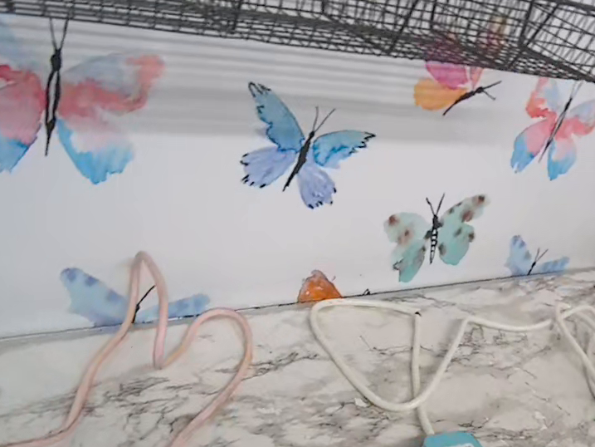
distance camera to pixel (179, 166): 532 millimeters
pixel (299, 277) depth (from camera): 634 millimeters
camera range gap pixel (533, 104) over pixel (174, 252): 103 millimeters
distance camera to pixel (246, 111): 535 millimeters
pixel (587, 373) z distance from camera: 571 millimeters
